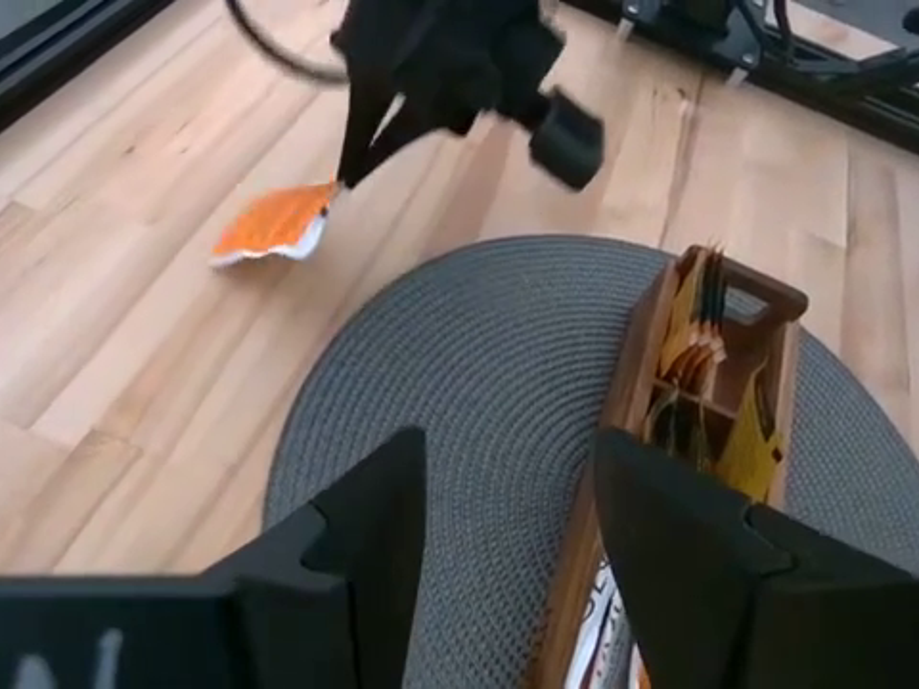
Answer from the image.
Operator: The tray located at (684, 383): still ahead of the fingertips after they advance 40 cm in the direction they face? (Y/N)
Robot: N
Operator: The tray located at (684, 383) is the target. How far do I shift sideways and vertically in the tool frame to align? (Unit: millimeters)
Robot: Right 98 mm / down 61 mm
